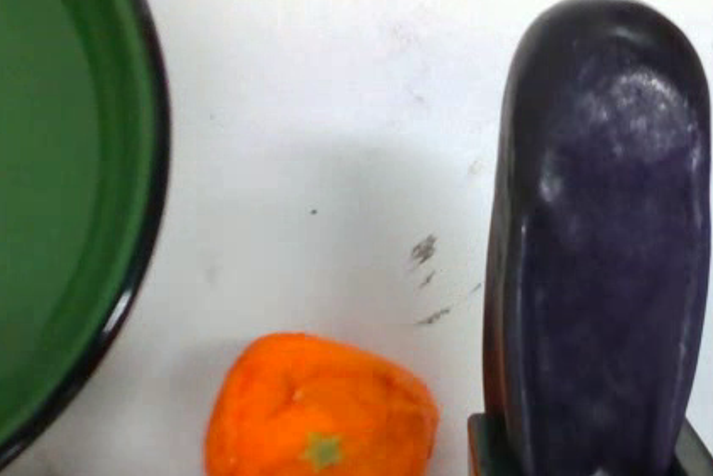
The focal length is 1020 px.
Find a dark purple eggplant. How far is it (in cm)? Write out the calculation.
Pixel: (600, 239)
Opposite edges: (487, 299), (701, 320)
Size in pixels = √((701 − 487)² + (320 − 299)²) = 215 px
Real size ≈ 3.6 cm
Depth = focal length × real size / size in pixels = 1020 × 3.6 / 215 = 17.1 cm
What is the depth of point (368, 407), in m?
0.26
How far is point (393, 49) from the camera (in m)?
0.31
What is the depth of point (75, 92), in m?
0.28
